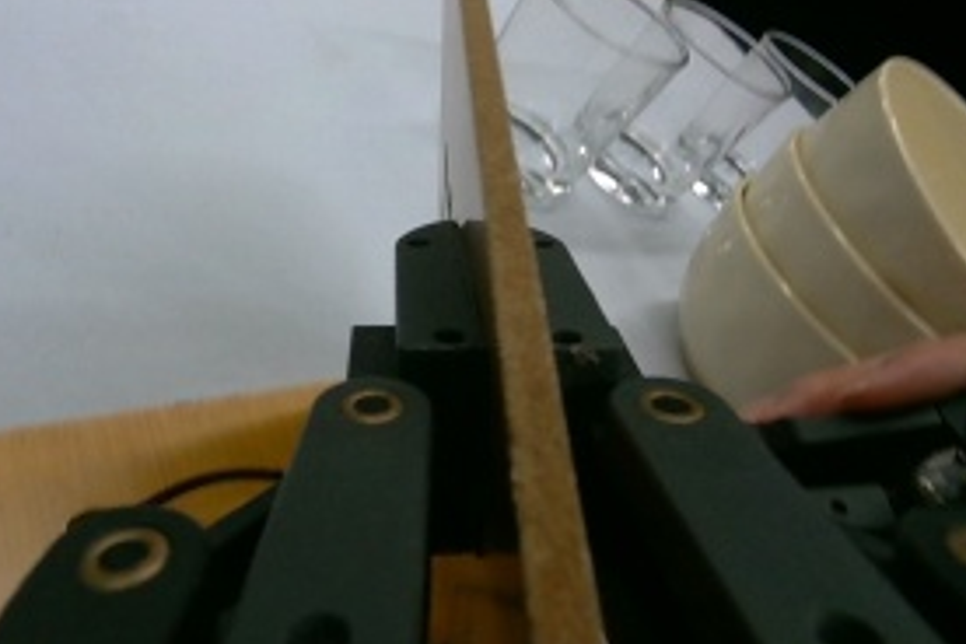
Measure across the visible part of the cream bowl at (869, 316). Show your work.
Actual size ≈ 2.3 cm
Edge pixels: (788, 286), (848, 245)
Size in pixels = √((848 − 788)² + (286 − 245)²) = 73 px
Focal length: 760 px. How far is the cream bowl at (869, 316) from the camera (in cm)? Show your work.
Depth = focal length × actual size ÷ size in pixels = 760 × 2.3 ÷ 73 = 23.9 cm
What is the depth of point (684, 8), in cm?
37.8
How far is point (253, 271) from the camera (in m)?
0.23
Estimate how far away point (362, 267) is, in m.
0.26
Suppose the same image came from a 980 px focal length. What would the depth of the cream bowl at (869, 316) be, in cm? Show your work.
Depth = focal length × actual size ÷ size in pixels = 980 × 2.3 ÷ 73 = 30.9 cm
